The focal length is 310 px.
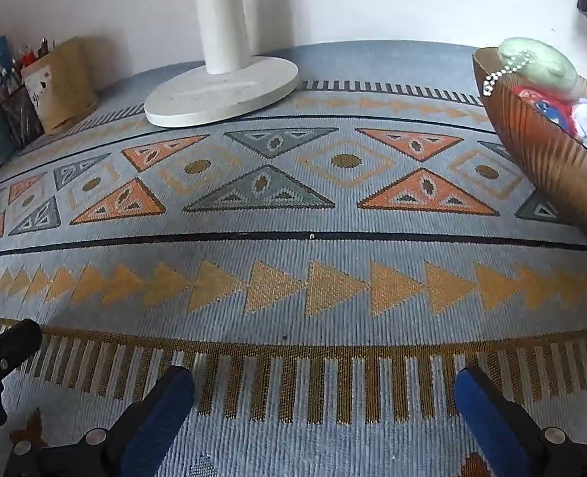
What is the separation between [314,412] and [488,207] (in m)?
0.15

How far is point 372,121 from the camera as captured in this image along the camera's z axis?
0.23 metres

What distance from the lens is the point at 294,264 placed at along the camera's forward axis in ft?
0.47

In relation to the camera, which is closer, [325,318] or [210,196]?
[325,318]

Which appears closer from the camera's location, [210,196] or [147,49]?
[210,196]

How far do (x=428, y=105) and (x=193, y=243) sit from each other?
0.777 ft

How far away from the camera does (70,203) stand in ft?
0.67

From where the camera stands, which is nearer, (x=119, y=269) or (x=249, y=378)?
(x=249, y=378)

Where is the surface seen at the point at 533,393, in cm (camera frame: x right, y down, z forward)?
(10.0, 6.2, 8.9)

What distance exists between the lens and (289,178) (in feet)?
0.61

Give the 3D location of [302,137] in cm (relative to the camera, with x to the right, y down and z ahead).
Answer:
(0.5, -7.3, 21.8)

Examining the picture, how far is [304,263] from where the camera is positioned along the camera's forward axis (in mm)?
143

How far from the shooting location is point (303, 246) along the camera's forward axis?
0.493 feet

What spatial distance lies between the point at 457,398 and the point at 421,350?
2.5 centimetres

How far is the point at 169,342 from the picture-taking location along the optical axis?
122 mm

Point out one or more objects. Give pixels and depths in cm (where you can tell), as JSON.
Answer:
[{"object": "brown ribbed bowl", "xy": [586, 186]}, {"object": "green keychain toy", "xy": [541, 64], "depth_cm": 11.6}]

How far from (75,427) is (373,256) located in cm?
16.4

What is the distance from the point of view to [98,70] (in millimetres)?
351
